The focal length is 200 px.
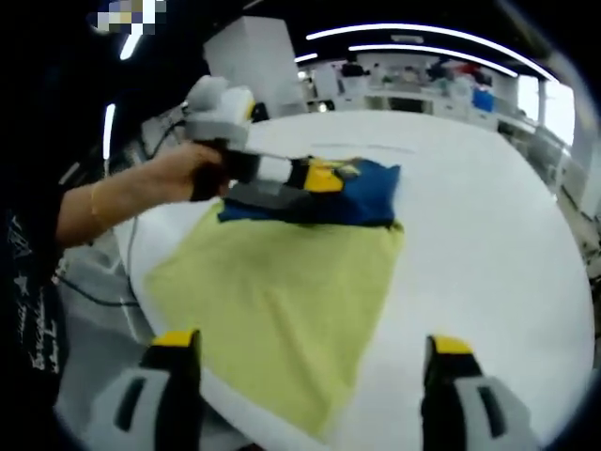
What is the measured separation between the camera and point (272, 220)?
0.300 m

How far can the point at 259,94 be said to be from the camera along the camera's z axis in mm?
2077

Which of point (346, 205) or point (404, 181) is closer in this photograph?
point (346, 205)

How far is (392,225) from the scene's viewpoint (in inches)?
9.20

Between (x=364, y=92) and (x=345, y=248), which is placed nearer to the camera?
(x=345, y=248)

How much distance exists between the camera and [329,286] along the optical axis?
19.8 centimetres

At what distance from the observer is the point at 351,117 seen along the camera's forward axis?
0.747 meters

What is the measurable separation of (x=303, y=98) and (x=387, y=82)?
111.33 inches

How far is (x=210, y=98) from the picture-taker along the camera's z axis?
13.6 centimetres

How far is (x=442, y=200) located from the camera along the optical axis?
0.832ft

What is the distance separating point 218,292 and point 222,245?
0.290 feet

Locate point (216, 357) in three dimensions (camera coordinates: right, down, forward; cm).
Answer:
(-9.5, 11.7, 16.2)

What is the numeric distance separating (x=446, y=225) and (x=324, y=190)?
6.73 inches

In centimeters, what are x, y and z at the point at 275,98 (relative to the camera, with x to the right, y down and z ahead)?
(-46.3, -202.2, 218.1)

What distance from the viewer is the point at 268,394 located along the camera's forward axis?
0.429 feet

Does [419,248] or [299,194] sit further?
[299,194]

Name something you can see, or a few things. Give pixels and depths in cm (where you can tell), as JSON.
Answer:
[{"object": "white counter", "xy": [488, 235]}, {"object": "yellow-green cloth template", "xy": [272, 310], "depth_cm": 19.1}, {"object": "garment", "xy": [329, 193], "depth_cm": 21.4}]

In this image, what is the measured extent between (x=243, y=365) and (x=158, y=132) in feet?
20.707
